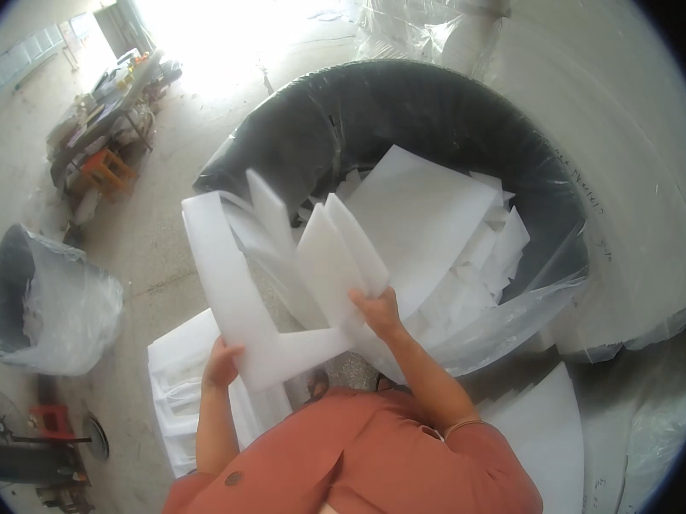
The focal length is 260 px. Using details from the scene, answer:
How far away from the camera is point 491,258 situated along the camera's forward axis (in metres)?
0.809

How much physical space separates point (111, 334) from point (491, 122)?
2.517 meters

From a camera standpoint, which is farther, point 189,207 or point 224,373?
point 189,207

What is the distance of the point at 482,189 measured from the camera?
0.856 meters

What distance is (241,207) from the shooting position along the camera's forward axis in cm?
67.4

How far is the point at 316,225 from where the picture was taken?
0.509 m

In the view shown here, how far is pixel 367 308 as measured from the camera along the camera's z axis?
0.448 m

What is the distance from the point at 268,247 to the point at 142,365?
62.00 inches

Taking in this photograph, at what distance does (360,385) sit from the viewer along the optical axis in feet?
4.224

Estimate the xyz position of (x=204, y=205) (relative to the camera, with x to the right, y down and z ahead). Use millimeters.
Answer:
(-343, -129, 582)

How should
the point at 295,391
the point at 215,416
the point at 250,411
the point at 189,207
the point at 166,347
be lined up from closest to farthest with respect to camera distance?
the point at 215,416, the point at 189,207, the point at 250,411, the point at 166,347, the point at 295,391

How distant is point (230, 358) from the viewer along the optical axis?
44.9 centimetres

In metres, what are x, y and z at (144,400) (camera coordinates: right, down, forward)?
(-1.289, 0.955, 1.165)

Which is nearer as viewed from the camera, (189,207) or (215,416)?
(215,416)

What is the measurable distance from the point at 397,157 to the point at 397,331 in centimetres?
79.8

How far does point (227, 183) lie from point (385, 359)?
637 mm

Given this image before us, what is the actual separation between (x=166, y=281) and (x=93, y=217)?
4.951ft

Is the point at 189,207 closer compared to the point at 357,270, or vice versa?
the point at 357,270

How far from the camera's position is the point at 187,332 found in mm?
1109

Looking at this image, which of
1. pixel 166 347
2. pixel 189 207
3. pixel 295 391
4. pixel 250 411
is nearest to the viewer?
pixel 189 207

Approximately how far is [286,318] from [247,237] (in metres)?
0.957

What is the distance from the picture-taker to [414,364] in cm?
41.4

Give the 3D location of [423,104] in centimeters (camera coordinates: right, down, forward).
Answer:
(32.6, -60.0, 88.0)
